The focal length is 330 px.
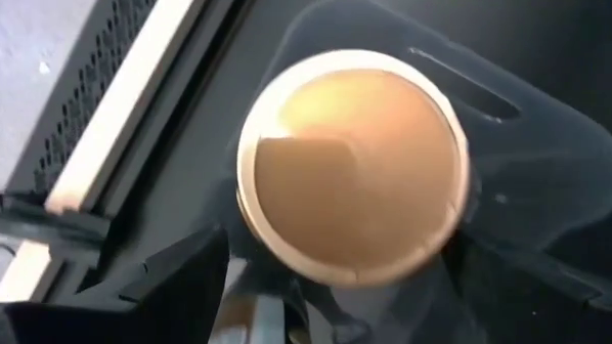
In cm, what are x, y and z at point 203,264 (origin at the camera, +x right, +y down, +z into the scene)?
(-2.6, 2.3, 8.3)

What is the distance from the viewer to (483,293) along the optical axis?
84 millimetres

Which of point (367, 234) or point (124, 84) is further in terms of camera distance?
point (124, 84)

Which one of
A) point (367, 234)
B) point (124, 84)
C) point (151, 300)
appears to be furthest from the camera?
point (124, 84)

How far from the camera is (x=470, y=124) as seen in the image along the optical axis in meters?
0.20

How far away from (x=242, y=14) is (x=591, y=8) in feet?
0.74

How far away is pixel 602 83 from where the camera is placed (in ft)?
0.70

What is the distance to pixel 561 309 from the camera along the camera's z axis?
2.41 inches

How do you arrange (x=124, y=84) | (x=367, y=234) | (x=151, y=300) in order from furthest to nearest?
(x=124, y=84) → (x=367, y=234) → (x=151, y=300)

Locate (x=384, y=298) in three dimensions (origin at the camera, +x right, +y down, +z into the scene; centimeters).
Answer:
(4.6, 7.4, 19.2)

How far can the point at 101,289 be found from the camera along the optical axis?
0.06m

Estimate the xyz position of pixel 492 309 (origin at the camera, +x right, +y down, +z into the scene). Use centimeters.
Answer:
(4.6, 3.4, 8.0)

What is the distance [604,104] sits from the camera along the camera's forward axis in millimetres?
214

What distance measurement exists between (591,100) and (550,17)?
0.06 m

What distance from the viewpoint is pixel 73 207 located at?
172mm

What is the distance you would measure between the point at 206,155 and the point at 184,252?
12.3cm

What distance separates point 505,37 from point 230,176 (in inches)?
7.64

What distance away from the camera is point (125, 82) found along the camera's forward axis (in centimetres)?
17.9

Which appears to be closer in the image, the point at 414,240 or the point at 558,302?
the point at 558,302

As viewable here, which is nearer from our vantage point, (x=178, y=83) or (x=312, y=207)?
(x=312, y=207)

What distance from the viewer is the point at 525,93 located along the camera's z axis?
0.21 metres

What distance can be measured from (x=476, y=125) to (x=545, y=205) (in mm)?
67
